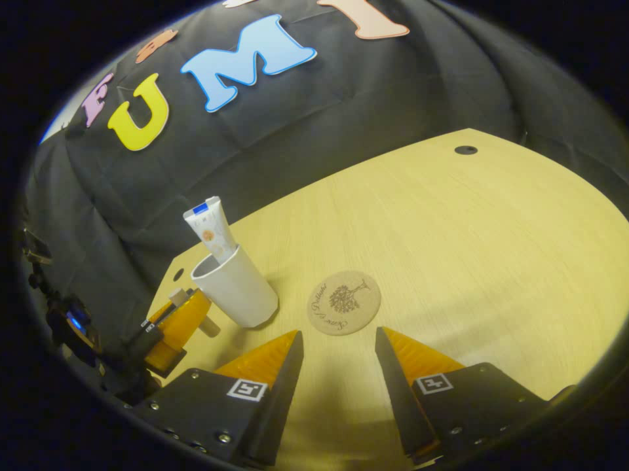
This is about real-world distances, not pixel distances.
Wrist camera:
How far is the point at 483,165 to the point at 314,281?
about 39.8 cm
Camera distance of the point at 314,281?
about 29.3 cm
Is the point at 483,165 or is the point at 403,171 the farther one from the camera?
the point at 403,171
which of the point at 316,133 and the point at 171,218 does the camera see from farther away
the point at 171,218
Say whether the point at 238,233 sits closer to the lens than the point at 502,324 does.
no
